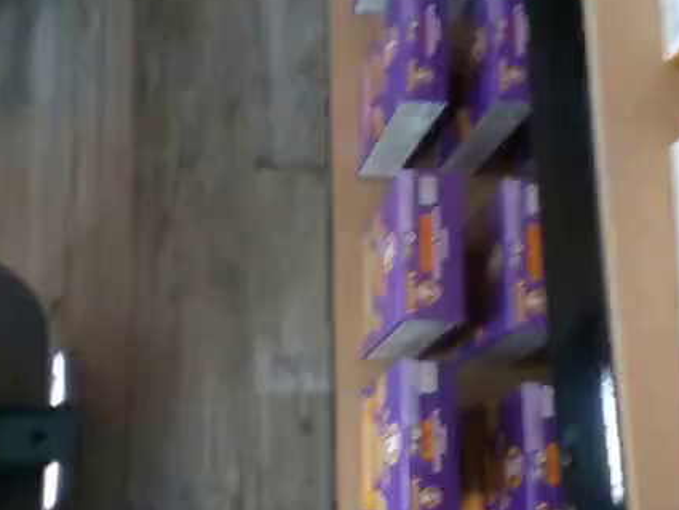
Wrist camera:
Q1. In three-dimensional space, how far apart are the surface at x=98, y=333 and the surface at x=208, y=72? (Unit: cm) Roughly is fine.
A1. Close to 34 centimetres.

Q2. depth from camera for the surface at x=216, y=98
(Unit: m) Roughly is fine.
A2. Approximately 1.15 metres.

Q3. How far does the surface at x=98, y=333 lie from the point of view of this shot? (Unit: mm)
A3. Estimated at 1047 millimetres.

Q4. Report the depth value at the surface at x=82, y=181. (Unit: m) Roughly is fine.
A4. Approximately 1.09 metres.

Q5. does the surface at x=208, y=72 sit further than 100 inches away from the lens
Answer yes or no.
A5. No.

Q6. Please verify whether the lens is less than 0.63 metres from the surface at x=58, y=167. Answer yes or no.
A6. No.

